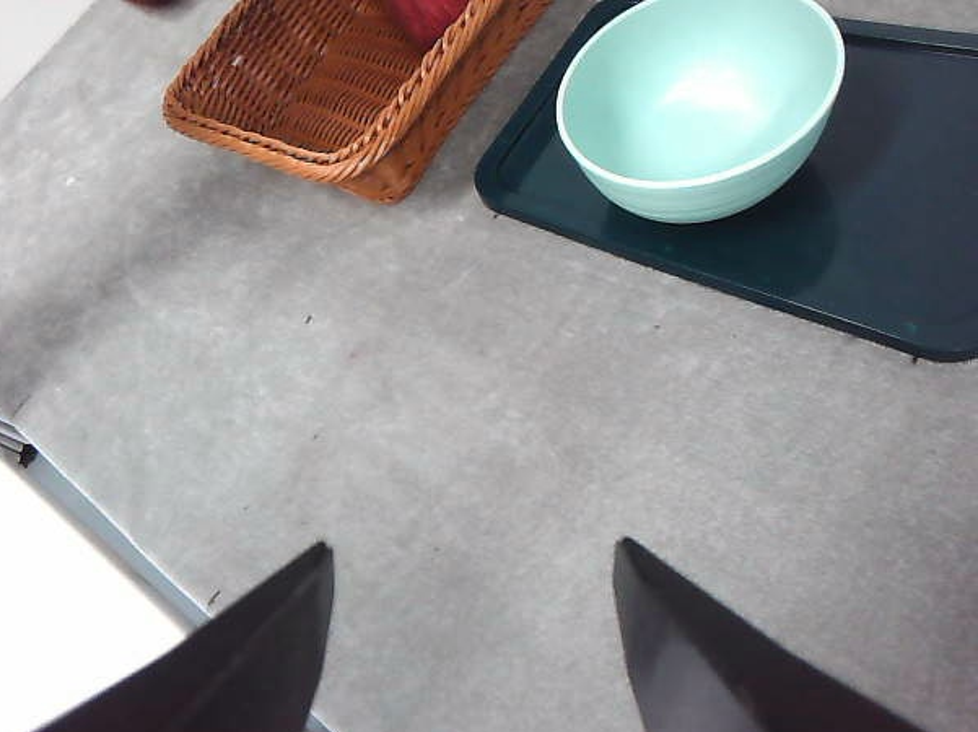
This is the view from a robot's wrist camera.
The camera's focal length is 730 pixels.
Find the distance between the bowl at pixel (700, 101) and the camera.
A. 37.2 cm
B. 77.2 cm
A

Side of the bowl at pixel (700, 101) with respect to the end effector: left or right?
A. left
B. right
B

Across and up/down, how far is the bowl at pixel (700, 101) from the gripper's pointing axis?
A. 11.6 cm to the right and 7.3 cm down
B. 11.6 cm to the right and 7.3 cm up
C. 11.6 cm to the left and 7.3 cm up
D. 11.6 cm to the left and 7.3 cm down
B

